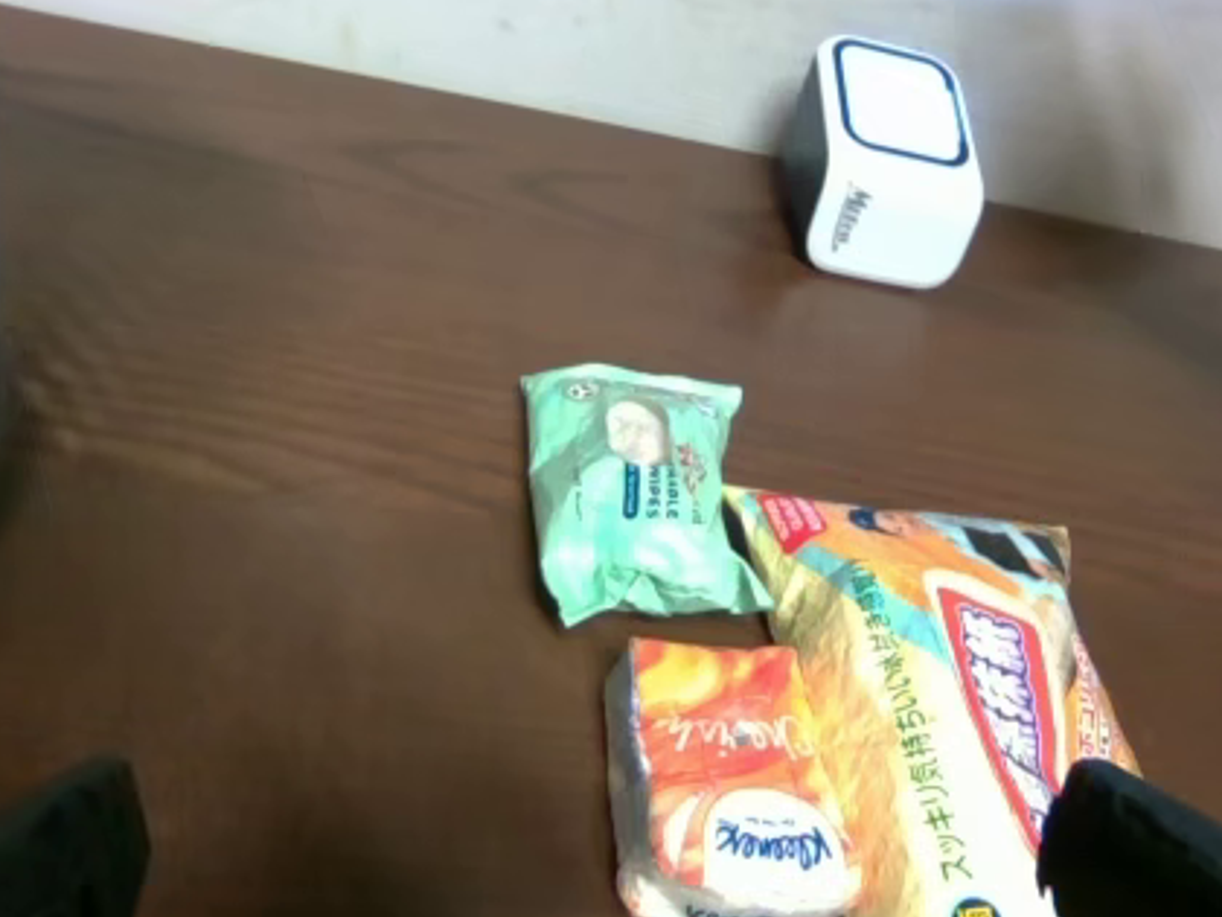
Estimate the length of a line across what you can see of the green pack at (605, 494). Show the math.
Actual span ~ 6.2 cm
Opposite edges: (533, 503), (721, 482)
Apparent span = sqrt((721 - 533)**2 + (503 - 482)**2) = 189 px
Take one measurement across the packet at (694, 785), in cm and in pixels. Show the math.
Actual span ~ 5.6 cm
Opposite edges: (609, 788), (827, 781)
Apparent span = sqrt((827 - 609)**2 + (788 - 781)**2) = 218 px
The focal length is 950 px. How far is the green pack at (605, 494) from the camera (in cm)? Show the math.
Depth = focal length * actual span / apparent span = 950 * 6.2 / 189 = 31.2 cm
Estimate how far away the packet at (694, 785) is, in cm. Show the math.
Depth = focal length * actual span / apparent span = 950 * 5.6 / 218 = 24.4 cm
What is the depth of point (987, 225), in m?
0.60
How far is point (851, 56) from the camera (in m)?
0.50
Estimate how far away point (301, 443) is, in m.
0.32
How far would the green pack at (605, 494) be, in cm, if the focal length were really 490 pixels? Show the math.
Depth = focal length * actual span / apparent span = 490 * 6.2 / 189 = 16.1 cm
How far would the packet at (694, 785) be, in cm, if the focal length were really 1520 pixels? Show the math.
Depth = focal length * actual span / apparent span = 1520 * 5.6 / 218 = 39.0 cm
